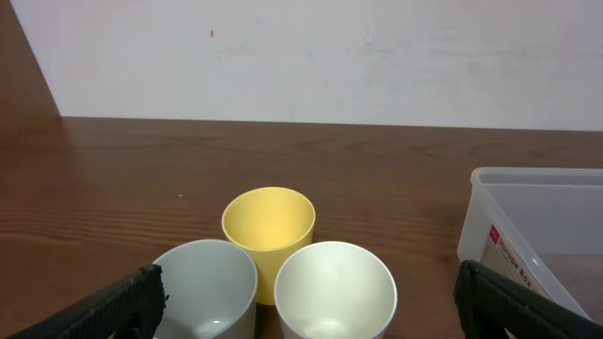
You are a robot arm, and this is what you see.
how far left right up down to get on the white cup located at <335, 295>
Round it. Right: 3 cm, down: 12 cm
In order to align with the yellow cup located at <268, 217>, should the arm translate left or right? Left
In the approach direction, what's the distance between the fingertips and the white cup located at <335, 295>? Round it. 10 cm
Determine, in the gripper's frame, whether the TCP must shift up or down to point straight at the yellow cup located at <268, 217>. Down
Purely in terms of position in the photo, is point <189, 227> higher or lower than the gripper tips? Higher
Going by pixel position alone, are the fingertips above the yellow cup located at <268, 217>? No
